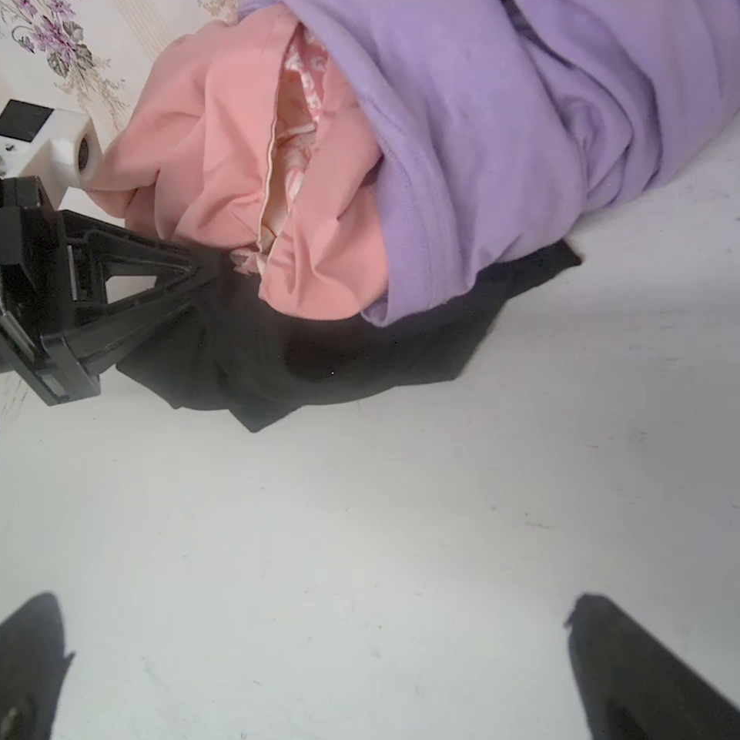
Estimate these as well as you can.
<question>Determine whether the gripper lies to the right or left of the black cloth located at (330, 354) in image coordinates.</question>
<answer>Left</answer>
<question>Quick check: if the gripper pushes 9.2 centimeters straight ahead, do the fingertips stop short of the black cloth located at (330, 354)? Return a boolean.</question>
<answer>True</answer>
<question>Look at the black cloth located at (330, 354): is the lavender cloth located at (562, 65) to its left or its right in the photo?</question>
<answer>Right</answer>
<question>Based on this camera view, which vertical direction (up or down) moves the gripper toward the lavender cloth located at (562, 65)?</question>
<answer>Up</answer>
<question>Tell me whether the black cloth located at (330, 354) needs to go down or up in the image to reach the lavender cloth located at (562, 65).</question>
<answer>Up</answer>
